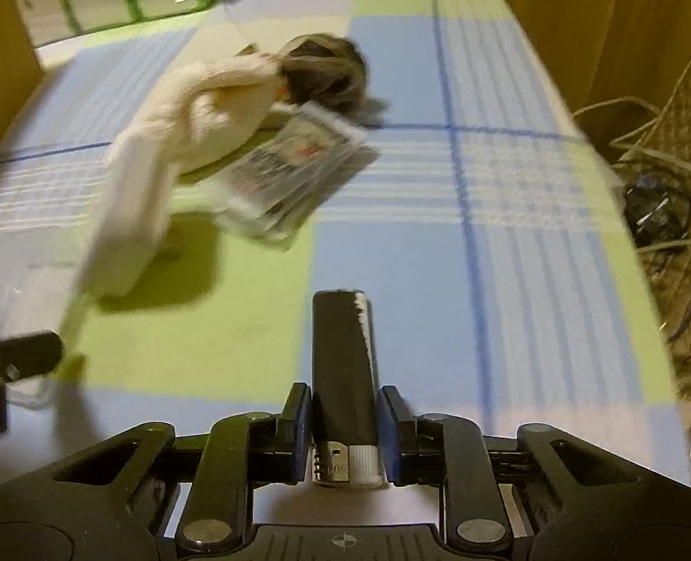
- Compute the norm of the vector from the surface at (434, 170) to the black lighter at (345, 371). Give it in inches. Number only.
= 5.6
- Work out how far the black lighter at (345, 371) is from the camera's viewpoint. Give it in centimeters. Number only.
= 15.2
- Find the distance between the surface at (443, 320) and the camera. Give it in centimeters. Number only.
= 19.6
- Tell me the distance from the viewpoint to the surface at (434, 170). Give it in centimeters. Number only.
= 25.0
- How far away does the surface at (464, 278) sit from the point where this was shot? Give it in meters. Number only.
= 0.208
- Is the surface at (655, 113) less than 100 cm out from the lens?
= Yep
